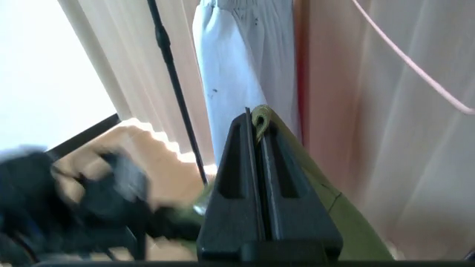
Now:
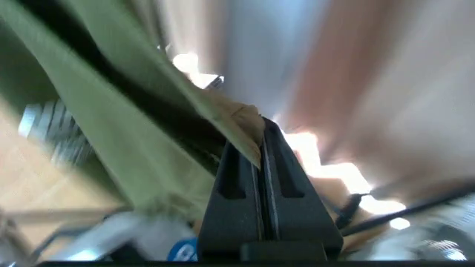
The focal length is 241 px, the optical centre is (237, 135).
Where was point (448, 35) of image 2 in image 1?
[427, 134]
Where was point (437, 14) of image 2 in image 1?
[411, 120]
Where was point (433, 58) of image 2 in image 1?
[424, 150]
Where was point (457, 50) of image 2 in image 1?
[439, 143]
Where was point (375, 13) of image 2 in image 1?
[366, 122]
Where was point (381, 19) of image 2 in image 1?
[372, 125]
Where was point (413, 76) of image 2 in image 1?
[414, 164]
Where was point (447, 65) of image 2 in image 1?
[438, 154]
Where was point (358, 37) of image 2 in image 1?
[358, 138]
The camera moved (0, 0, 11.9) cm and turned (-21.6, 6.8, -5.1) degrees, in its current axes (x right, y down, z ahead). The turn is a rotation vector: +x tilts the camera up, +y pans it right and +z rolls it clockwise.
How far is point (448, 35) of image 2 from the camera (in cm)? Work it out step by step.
In image 1: (427, 134)
Lens distortion: small
With the camera's turn undone = (427, 134) rotated by (21.6, -6.8, 5.1) degrees = (397, 59)
Disparity in x = 397 - 448 = -51 px
Pixels from centre = 397 - 237 = 160 px
Depth = (focal length × move right - pixels from centre × move ahead) / disparity = (241 × 0 - 160 × 11.9) / (-51) = (0 - 1904) / (-51) = -1904 / (-51) = 37.3 cm
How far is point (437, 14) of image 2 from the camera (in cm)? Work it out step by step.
In image 1: (411, 120)
Lens distortion: small
With the camera's turn undone = (411, 120) rotated by (21.6, -6.8, 5.1) degrees = (388, 42)
Disparity in x = 388 - 437 = -49 px
Pixels from centre = 388 - 237 = 151 px
Depth = (focal length × move right - pixels from centre × move ahead) / disparity = (241 × 0 - 151 × 11.9) / (-49) = (0 - 1796.9) / (-49) = -1796.9 / (-49) = 36.7 cm
